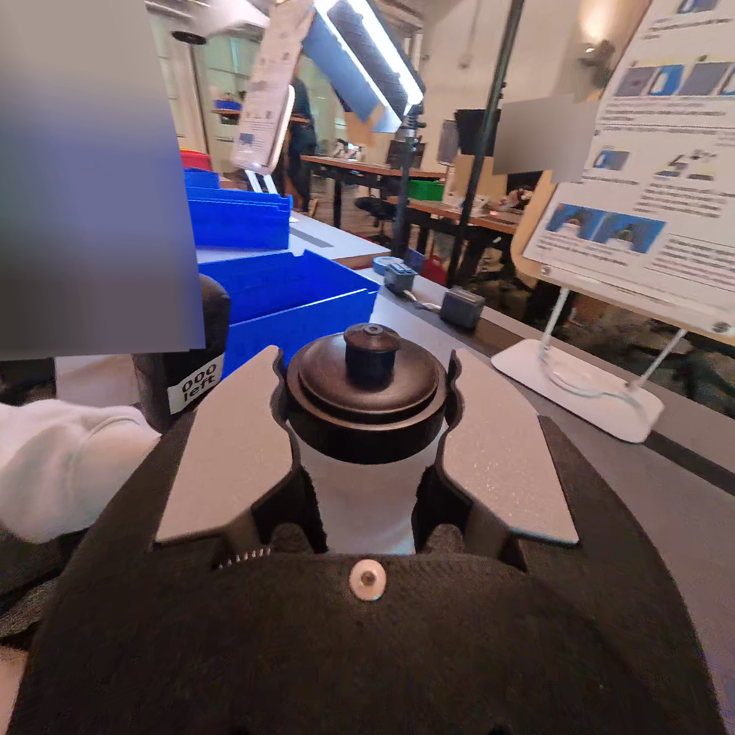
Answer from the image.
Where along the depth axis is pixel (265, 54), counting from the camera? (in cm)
about 96.3 centimeters

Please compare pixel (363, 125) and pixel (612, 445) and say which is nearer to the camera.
pixel (612, 445)

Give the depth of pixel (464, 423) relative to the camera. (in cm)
about 8.6 centimeters

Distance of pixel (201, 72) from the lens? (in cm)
about 461.9 centimeters

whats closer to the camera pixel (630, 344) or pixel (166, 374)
pixel (166, 374)

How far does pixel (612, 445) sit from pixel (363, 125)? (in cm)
about 290.8 centimeters

